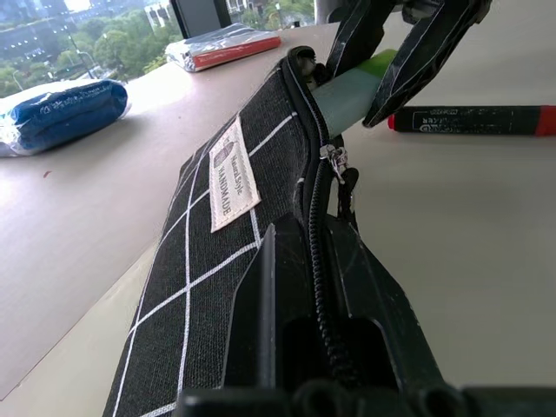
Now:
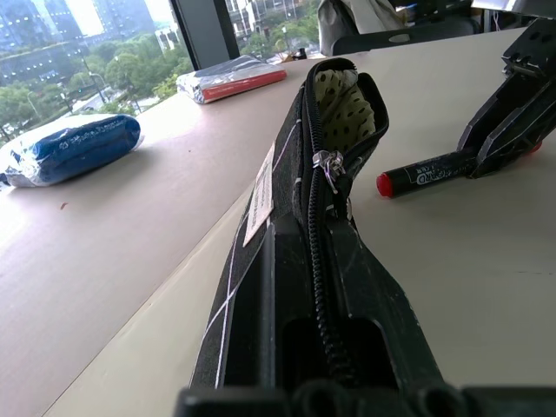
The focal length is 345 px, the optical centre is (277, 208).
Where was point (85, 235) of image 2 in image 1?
[68, 202]
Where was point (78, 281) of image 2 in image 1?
[60, 246]
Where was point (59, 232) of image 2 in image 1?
[41, 199]
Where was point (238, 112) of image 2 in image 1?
[231, 79]
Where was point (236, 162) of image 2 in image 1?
hidden
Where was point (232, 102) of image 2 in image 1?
[224, 70]
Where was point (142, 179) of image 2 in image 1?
[130, 145]
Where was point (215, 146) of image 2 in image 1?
[206, 111]
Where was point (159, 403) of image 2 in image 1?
hidden
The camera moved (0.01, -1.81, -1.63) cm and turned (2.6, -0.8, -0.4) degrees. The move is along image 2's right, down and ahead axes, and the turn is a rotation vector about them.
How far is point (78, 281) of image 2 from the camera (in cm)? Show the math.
In image 1: (60, 246)
Lens distortion: small
Without the rotation = (60, 246) rotated by (-2.6, 0.8, 0.4) degrees = (65, 260)
Parallax in y = 260 - 281 = -21 px
Pixels from centre = 260 - 208 = 52 px
Depth = (focal length · move down - pixels from centre · move ahead) / parallax = (345 · (-1.81) - 52 · (-1.63)) / (-21) = (-624.45 - (-84.76)) / (-21) = -539.69 / (-21) = 25.7 cm
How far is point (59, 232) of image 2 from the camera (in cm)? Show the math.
In image 1: (41, 199)
Lens distortion: small
Without the rotation = (41, 199) rotated by (-2.6, 0.8, 0.4) degrees = (48, 213)
Parallax in y = 213 - 232 = -19 px
Pixels from centre = 213 - 208 = 5 px
Depth = (focal length · move down - pixels from centre · move ahead) / parallax = (345 · (-1.81) - 5 · (-1.63)) / (-19) = (-624.45 - (-8.15)) / (-19) = -616.3 / (-19) = 32.4 cm
